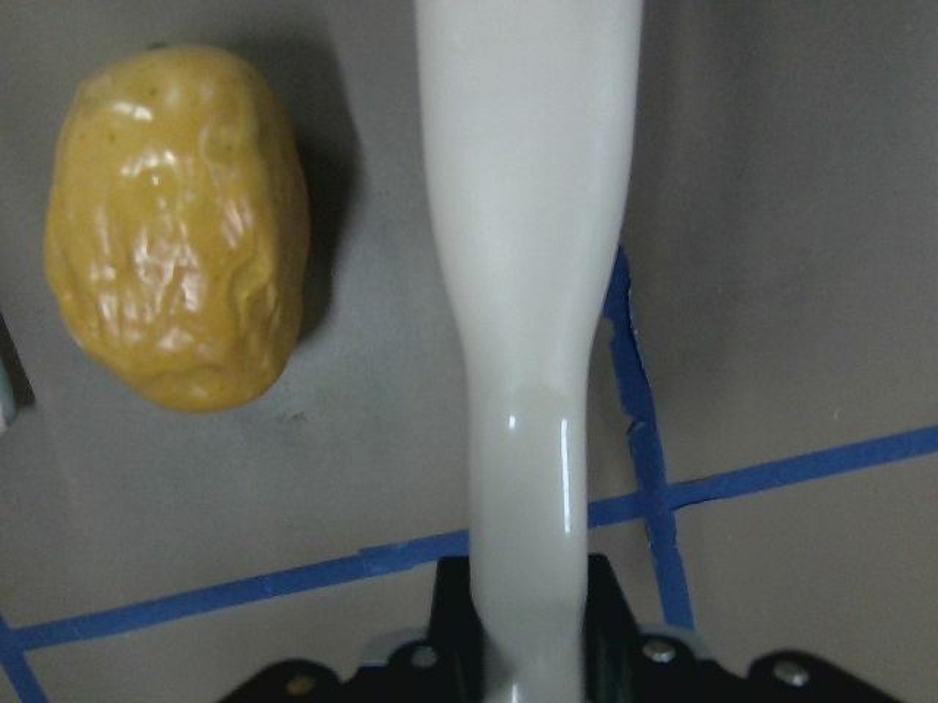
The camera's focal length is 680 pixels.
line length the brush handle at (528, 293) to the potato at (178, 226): 0.085 meters.
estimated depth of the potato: 0.154 meters.
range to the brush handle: 0.125 meters.
